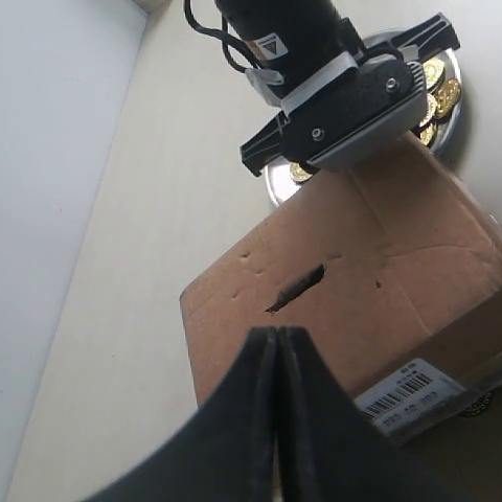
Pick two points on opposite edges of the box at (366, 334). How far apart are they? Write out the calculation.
Actual size ≈ 15.6 cm
Edge pixels: (267, 218), (439, 420)
Size in the image = sqrt((439 - 267)^2 + (420 - 218)^2) = 265 px
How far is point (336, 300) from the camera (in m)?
0.276
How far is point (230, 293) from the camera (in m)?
0.332
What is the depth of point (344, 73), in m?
0.249
